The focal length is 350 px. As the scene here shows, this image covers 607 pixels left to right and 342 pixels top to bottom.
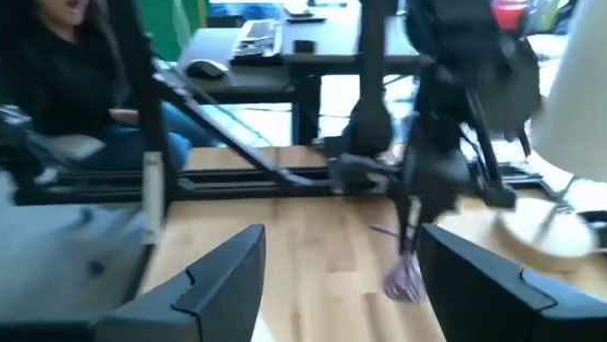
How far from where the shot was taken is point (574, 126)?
1.416ft

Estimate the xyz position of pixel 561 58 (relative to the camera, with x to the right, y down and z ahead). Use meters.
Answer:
(0.332, -0.145, 0.441)

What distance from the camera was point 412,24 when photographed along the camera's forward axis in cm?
33.5

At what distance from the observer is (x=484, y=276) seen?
0.070m

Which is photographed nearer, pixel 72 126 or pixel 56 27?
pixel 56 27

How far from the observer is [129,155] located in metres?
1.163

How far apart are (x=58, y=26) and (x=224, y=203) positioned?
0.863 meters

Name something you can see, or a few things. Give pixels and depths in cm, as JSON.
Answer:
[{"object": "person", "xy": [58, 80], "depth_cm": 108.1}]

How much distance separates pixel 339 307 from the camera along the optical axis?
19.13 inches

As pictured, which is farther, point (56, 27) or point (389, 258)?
point (56, 27)

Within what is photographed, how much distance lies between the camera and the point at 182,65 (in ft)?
3.513

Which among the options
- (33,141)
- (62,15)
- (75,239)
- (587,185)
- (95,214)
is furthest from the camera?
(95,214)

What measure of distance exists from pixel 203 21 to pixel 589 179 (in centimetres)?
304.2

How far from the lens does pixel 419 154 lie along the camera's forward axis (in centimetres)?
33.9

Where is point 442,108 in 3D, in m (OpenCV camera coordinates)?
(0.128, -0.058, 0.322)

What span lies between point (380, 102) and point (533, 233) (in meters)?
0.329

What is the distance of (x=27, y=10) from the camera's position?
1.024 meters

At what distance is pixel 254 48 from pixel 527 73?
0.960 meters
